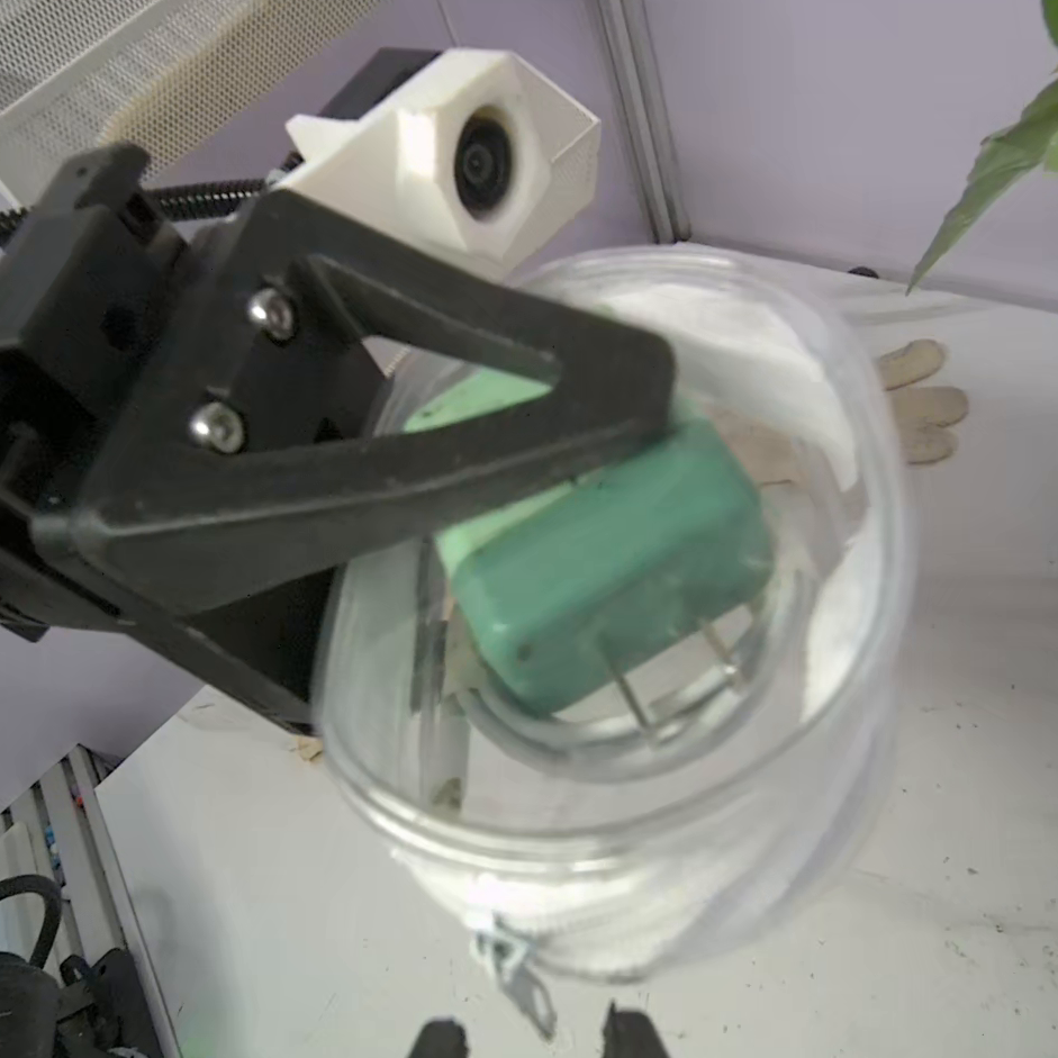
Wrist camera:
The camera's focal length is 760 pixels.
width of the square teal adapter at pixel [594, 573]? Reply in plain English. Something like 25 millimeters.
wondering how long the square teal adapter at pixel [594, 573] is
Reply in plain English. around 40 millimeters
